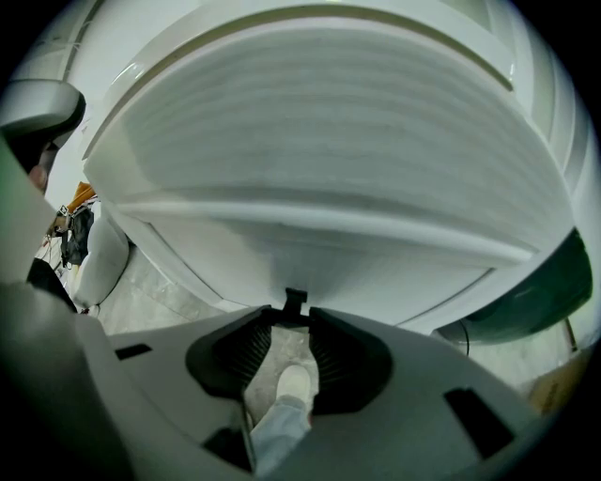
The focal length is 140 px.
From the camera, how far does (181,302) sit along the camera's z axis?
59.0 centimetres

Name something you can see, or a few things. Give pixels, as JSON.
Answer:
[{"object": "small black handle", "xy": [296, 300]}]

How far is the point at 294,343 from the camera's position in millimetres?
496

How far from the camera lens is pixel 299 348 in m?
0.481
